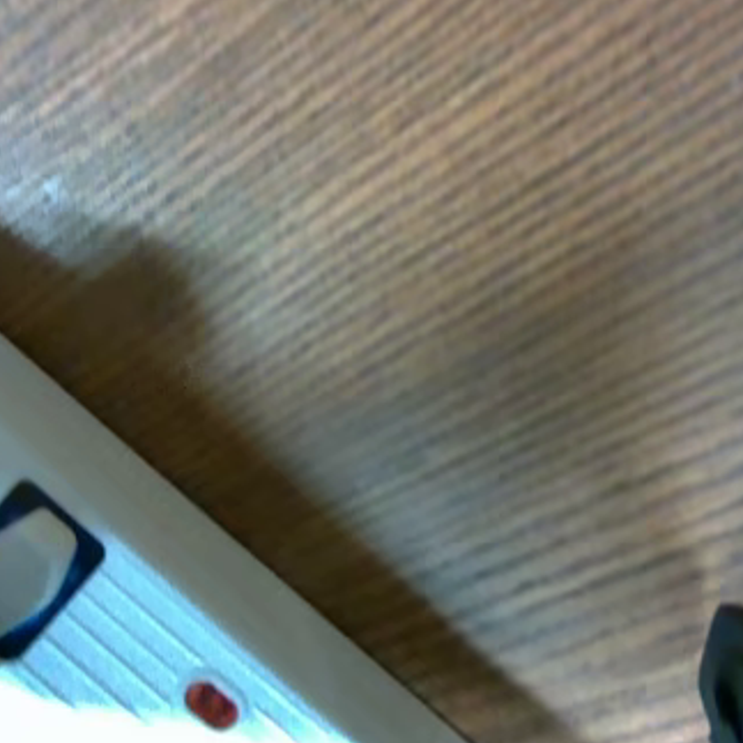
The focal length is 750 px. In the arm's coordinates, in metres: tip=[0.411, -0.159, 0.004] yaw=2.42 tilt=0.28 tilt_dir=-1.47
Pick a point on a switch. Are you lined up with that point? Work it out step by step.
Switch: at (26, 555)
Spot straight below the gripper: (366, 576)
Offset right in the picture ≈ -0.041 m
Offset up in the picture ≈ 0.009 m
Picture right, in the arm's axes = (cos(yaw), sin(yaw)) = (cos(2.42), sin(2.42)) = (-0.751, 0.661)
Picture up, in the arm's axes = (-sin(yaw), cos(yaw)) = (-0.661, -0.751)
Move = offset right × picture right + offset up × picture up = -0.041 × (-0.751, 0.661) + 0.009 × (-0.661, -0.751) = (0.025, -0.034) m
Target = tip + move = (0.411, -0.159) + (0.025, -0.034) = (0.436, -0.193) m
Length of the move = √(0.025² + (-0.034)²) = 0.042 m
Lined up (within 0.02 m)? 0.042 ≥ 0.02, so no
